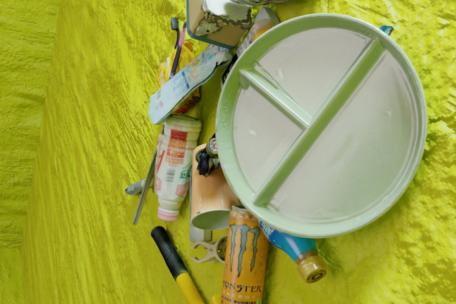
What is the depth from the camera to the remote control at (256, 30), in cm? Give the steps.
Edge pixels: (277, 16), (221, 78)
Real span parallel to the image plane: about 12.7 cm
Apparent span = sqrt((277 - 221)^2 + (78 - 16)^2) = 84 px
Focal length: about 460 px
Distance from the camera = focal length * real span / apparent span = 460 * 12.7 / 84 = 69.5 cm
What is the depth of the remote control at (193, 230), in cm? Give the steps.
Edge pixels: (192, 177), (192, 242)
Real span parallel to the image plane: about 11.4 cm
Apparent span = 242 - 177 = 65 px
Distance from the camera = focal length * real span / apparent span = 460 * 11.4 / 65 = 80.7 cm
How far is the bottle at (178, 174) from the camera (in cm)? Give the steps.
Edge pixels: (183, 115), (162, 219)
Real span parallel to the image plane: about 19.9 cm
Apparent span = sqrt((183 - 162)^2 + (219 - 115)^2) = 106 px
Distance from the camera = focal length * real span / apparent span = 460 * 19.9 / 106 = 86.4 cm
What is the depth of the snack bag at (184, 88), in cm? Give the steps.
Edge pixels: (150, 119), (228, 49)
Real span parallel to the image plane: about 17.8 cm
Apparent span = sqrt((228 - 150)^2 + (119 - 49)^2) = 105 px
Distance from the camera = focal length * real span / apparent span = 460 * 17.8 / 105 = 78.0 cm
